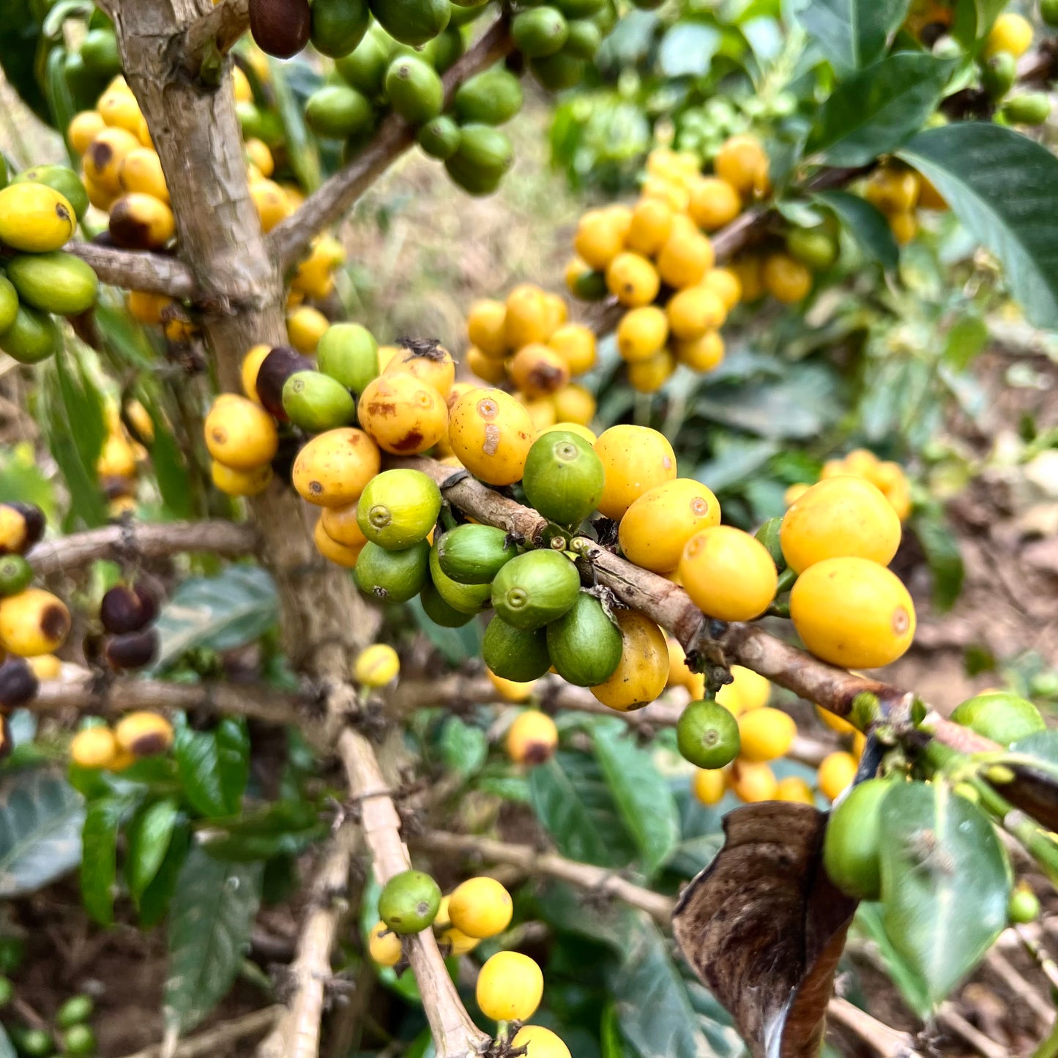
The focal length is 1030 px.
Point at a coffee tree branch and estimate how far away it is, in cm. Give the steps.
Pixel: (375, 158)
Edges: (274, 257), (507, 31)
Apparent size = √((507 - 274)² + (257 - 31)²) = 325 px
True size ≈ 7.0 cm
Distance from the camera = focal length · true size / apparent size = 1030 · 7.0 / 325 = 22.2 cm
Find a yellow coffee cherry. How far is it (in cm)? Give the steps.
Pixel: (853, 613)
Edges: (794, 587), (913, 638)
Apparent size = √((913 - 794)² + (638 - 587)²) = 129 px
True size ≈ 1.7 cm
Distance from the camera = focal length · true size / apparent size = 1030 · 1.7 / 129 = 13.6 cm
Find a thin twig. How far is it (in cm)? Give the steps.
Pixel: (549, 869)
Edges: (416, 835), (674, 905)
Apparent size = √((674 - 416)² + (905 - 835)²) = 267 px
True size ≈ 7.0 cm
Distance from the camera = focal length · true size / apparent size = 1030 · 7.0 / 267 = 27.0 cm
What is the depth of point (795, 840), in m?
0.142
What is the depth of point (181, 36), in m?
0.178
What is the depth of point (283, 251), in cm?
21.9
